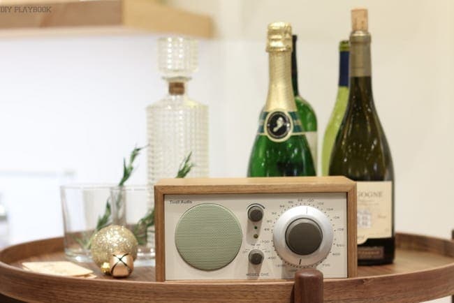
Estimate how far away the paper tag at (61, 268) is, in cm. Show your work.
Opposite edges: (22, 266), (92, 270)
True size ≈ 8.5 cm
Apparent size = √((92 − 22)² + (270 − 266)²) = 70 px
Focal length ≈ 1160 px
Depth = focal length × true size / apparent size = 1160 × 8.5 / 70 = 140.9 cm
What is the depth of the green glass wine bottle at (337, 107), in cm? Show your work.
Opposite edges: (348, 41), (326, 175)
True size ≈ 19.8 cm
Apparent size = √((348 − 326)² + (175 − 41)²) = 136 px
Depth = focal length × true size / apparent size = 1160 × 19.8 / 136 = 168.9 cm
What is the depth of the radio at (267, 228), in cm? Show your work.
Opposite edges: (155, 230), (356, 227)
True size ≈ 22.2 cm
Apparent size = √((356 − 155)² + (230 − 227)²) = 201 px
Depth = focal length × true size / apparent size = 1160 × 22.2 / 201 = 128.1 cm
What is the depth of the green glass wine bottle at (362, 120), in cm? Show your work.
Opposite edges: (362, 7), (362, 265)
True size ≈ 33.6 cm
Apparent size = 265 − 7 = 258 px
Depth = focal length × true size / apparent size = 1160 × 33.6 / 258 = 151.1 cm
